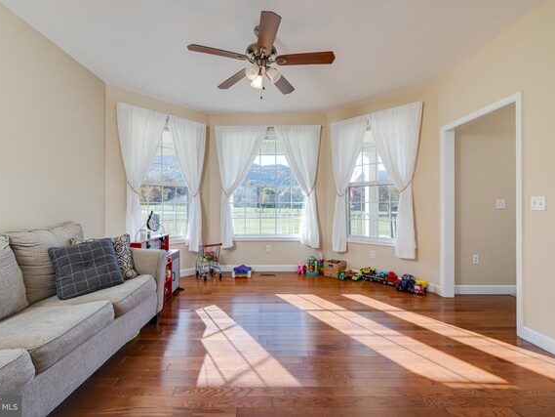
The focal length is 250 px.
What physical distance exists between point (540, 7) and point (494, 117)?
1.46 m

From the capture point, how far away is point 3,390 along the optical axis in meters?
0.94

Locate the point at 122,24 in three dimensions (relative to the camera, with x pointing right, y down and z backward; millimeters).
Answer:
(-1394, -1641, -2217)

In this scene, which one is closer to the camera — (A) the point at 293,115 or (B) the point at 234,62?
(B) the point at 234,62

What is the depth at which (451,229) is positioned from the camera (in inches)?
130

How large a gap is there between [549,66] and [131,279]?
382cm

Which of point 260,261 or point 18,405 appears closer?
point 18,405

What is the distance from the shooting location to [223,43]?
99.9 inches

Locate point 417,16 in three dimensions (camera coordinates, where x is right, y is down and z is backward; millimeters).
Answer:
(1187, -1634, -2225)

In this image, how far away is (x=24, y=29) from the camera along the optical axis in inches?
85.2

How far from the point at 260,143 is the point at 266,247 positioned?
71.7 inches

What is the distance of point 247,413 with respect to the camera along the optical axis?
1400 millimetres

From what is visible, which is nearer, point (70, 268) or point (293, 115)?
point (70, 268)

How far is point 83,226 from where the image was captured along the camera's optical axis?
2888 mm

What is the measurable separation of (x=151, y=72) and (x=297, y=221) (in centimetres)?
310

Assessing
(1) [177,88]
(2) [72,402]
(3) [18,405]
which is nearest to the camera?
(3) [18,405]

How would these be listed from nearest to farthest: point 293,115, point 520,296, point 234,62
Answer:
point 520,296, point 234,62, point 293,115

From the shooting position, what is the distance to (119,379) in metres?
1.64

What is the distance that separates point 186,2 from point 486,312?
13.5ft

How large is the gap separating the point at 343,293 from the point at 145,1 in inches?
143

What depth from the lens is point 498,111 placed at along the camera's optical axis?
8.69ft

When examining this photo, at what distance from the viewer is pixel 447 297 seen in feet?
10.7

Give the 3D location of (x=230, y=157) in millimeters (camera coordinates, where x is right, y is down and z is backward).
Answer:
(-818, -872, -4350)
